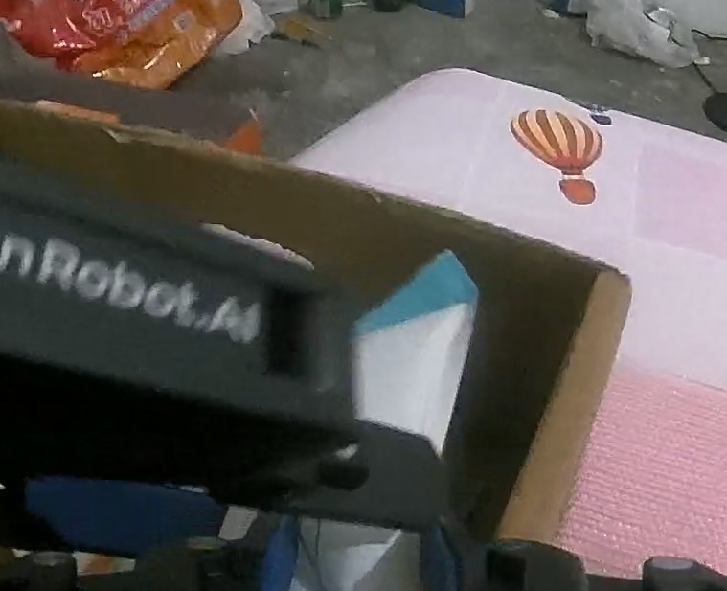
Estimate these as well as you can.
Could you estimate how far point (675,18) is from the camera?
56.9 in
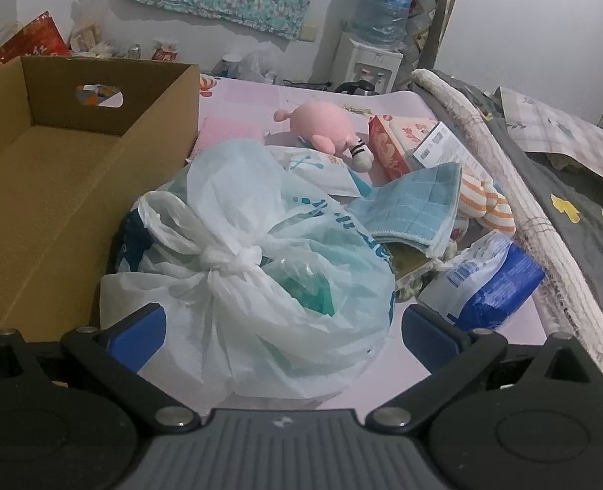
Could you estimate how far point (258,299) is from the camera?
8.1 in
